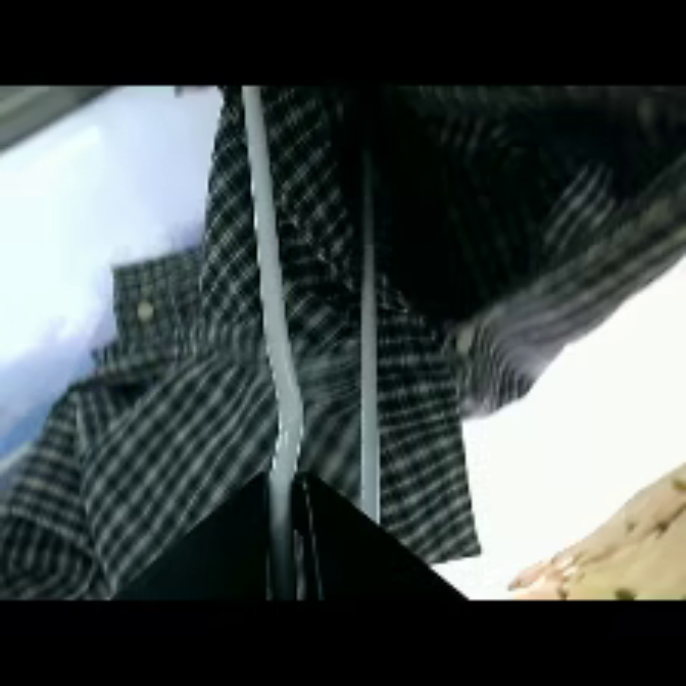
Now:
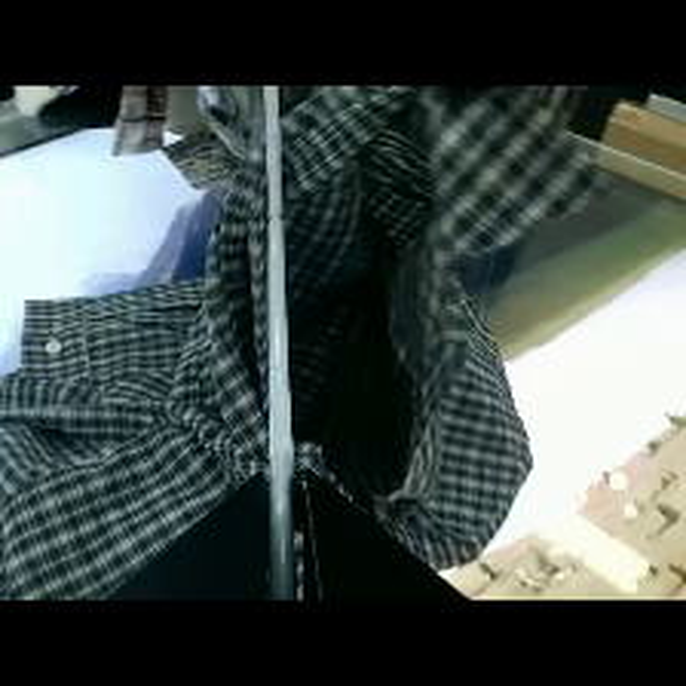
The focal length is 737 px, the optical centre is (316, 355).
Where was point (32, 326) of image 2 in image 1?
[122, 293]
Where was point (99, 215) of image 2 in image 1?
[170, 170]
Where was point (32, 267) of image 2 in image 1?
[113, 232]
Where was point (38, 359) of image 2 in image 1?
[132, 326]
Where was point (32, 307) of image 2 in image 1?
[120, 275]
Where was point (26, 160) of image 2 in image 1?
[91, 124]
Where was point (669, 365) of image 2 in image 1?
out of view
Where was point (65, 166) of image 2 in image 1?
[130, 124]
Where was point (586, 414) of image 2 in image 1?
out of view
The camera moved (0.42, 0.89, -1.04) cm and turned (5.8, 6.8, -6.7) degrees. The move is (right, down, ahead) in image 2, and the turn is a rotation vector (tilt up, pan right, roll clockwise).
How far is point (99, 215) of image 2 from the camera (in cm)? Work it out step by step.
In image 1: (170, 170)
Lens distortion: small
With the camera's turn undone = (170, 170) rotated by (-5.8, -6.8, 6.7) degrees = (100, 222)
Disparity in y = 222 − 215 = 7 px, too small to triangulate
Depth by eye ≈ 72.9 cm
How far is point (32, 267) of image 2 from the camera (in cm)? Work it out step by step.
In image 1: (113, 232)
Lens distortion: small
With the camera's turn undone = (113, 232) rotated by (-5.8, -6.8, 6.7) degrees = (31, 276)
Disparity in y = 276 − 267 = 9 px, too small to triangulate
Depth by eye ≈ 66.1 cm
